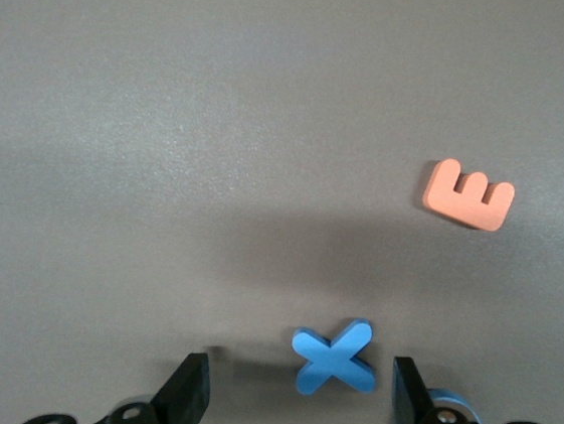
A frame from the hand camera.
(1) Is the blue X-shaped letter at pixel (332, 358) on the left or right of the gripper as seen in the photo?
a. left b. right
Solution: b
